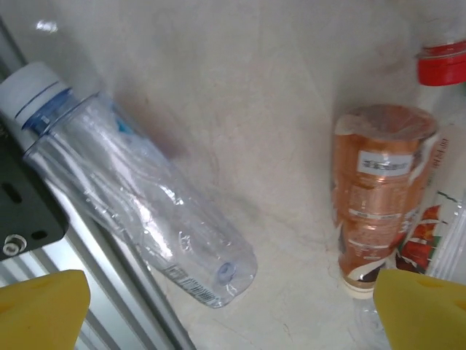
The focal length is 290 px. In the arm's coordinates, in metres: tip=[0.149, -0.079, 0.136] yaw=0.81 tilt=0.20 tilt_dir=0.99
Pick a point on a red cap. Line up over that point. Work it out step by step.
Red cap: at (442, 63)
Where the gripper would land: (195, 156)
Offset right in the picture ≈ 0.139 m
Offset up in the picture ≈ 0.062 m
Picture right, in the arm's axes = (cos(yaw), sin(yaw)) = (cos(0.81), sin(0.81)) = (0.689, 0.724)
Picture up, in the arm's axes = (-sin(yaw), cos(yaw)) = (-0.724, 0.689)
Move = offset right × picture right + offset up × picture up = 0.139 × (0.689, 0.724) + 0.062 × (-0.724, 0.689) = (0.051, 0.143) m
Goal = tip + move = (0.149, -0.079) + (0.051, 0.143) = (0.200, 0.064) m
Distance to move = √(0.051² + 0.143²) = 0.152 m
Lined up before the move (within 0.02 m)? 0.152 ≥ 0.02, so no
